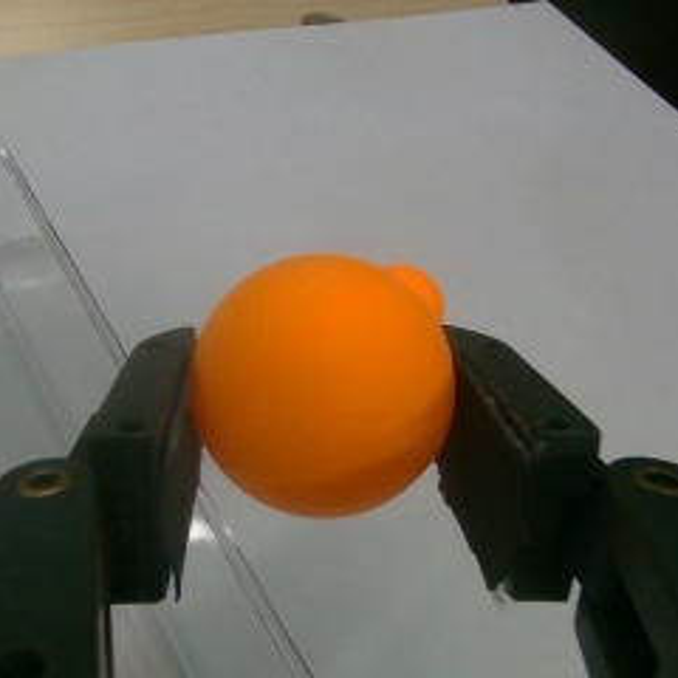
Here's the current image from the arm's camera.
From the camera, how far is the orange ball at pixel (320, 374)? 0.07 m.
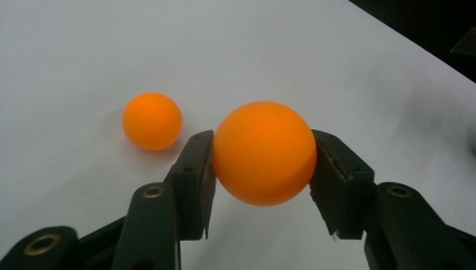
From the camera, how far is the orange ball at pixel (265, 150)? 0.07 m.
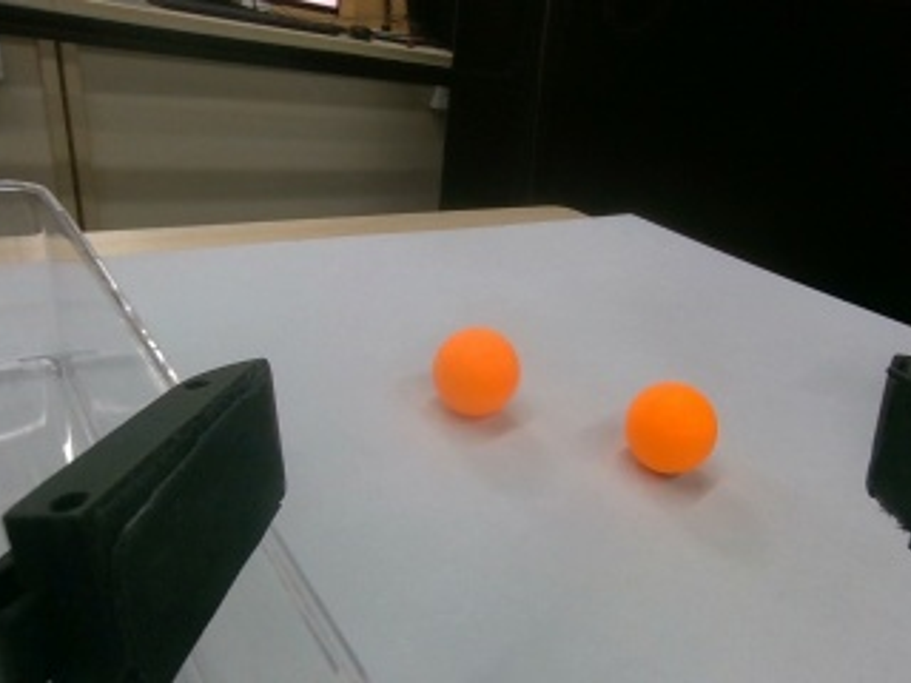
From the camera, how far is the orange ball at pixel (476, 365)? 0.27 m.
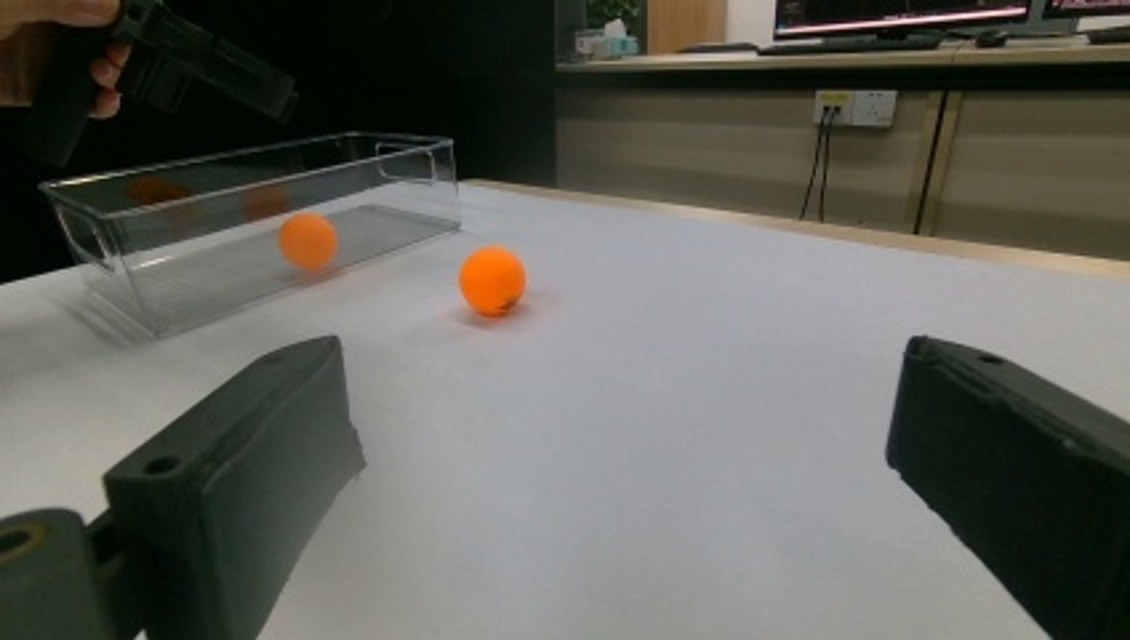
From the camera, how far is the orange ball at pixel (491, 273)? 0.33 m.
